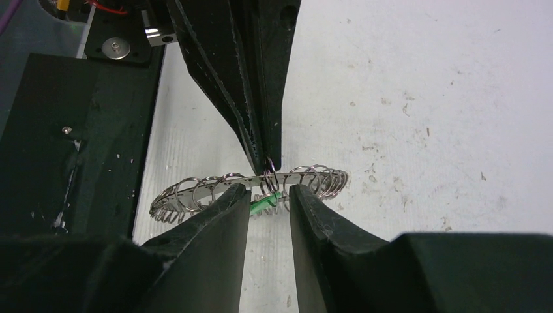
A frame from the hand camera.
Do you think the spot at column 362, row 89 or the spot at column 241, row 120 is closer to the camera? the spot at column 241, row 120
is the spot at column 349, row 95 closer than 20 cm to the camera no
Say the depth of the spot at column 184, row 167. 30.3 cm
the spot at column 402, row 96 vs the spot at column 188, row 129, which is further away the spot at column 402, row 96
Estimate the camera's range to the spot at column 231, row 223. 9.7 cm
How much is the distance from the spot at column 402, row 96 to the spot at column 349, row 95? 7.8 cm
